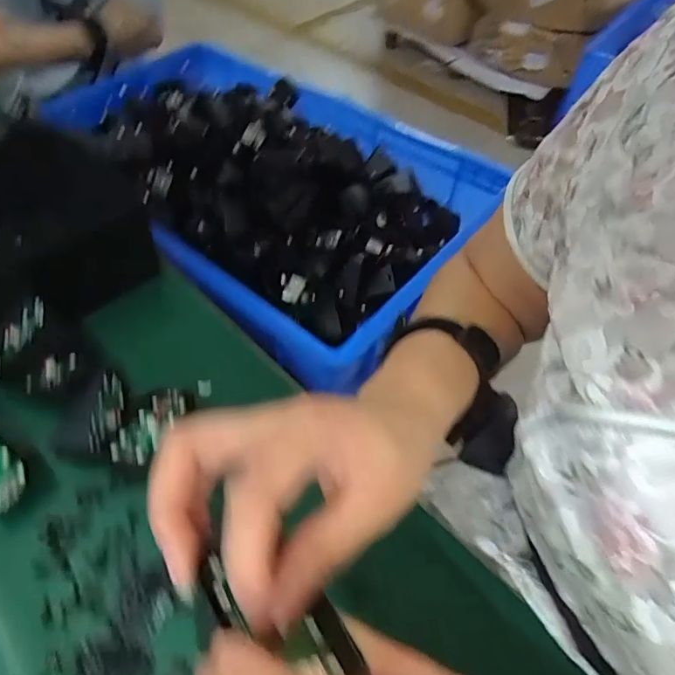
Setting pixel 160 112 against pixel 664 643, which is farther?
pixel 160 112

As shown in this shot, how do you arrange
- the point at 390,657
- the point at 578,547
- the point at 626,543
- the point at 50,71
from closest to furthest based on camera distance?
1. the point at 390,657
2. the point at 626,543
3. the point at 578,547
4. the point at 50,71

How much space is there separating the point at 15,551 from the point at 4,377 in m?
0.124

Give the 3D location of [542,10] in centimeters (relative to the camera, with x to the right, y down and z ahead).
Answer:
(58.8, -95.2, 146.0)

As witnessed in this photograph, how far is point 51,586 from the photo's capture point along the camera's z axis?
0.980 ft

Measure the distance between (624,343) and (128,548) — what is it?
306mm

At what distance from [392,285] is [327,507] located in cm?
40.4

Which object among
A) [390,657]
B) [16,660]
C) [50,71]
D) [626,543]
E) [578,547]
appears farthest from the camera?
[50,71]

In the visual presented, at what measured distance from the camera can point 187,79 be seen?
75.9cm

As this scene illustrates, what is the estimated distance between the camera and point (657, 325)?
19.9cm

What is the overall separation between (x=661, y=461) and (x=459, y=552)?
0.187 m

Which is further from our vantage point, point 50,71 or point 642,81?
point 50,71

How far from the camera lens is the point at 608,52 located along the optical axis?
1386 millimetres

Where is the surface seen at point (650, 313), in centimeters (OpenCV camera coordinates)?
(11.9, -1.0, 20.1)

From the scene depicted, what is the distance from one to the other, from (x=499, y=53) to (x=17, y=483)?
1.816m

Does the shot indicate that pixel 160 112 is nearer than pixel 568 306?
No

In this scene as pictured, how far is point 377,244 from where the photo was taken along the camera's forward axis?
24.32 inches

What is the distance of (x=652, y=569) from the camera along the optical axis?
7.45 inches

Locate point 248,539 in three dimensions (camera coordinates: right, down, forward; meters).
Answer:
(-0.031, 0.069, 0.169)

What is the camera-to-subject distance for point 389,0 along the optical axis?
1807 millimetres

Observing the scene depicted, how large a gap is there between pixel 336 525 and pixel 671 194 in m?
0.180

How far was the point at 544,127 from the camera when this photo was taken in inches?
65.89

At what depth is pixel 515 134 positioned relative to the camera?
1.679 meters
